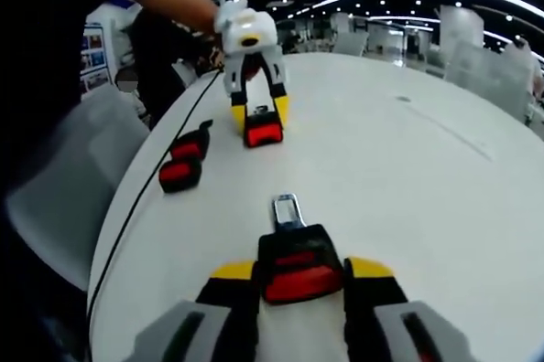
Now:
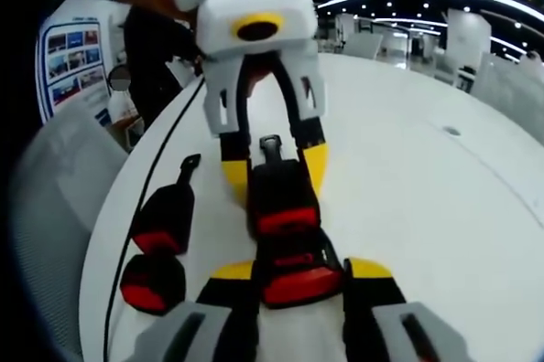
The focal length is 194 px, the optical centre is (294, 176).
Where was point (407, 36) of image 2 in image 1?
[402, 33]
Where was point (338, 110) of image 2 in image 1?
[313, 91]
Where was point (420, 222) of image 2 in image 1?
[354, 140]
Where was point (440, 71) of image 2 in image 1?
[431, 66]
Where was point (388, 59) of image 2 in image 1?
[384, 57]
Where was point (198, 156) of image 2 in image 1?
[211, 120]
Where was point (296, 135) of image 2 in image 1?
[272, 94]
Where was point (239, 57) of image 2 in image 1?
[242, 55]
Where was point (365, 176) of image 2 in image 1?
[320, 121]
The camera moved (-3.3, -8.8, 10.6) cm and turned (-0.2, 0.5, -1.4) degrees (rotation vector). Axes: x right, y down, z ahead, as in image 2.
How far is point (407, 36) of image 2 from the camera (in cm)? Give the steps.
Match in image 1: (402, 33)
Lens distortion: too large to triangulate
Depth by eye ≈ 364.9 cm
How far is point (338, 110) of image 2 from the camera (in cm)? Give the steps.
Match in image 1: (313, 91)
Lens distortion: too large to triangulate
Depth by eye ≈ 33.9 cm
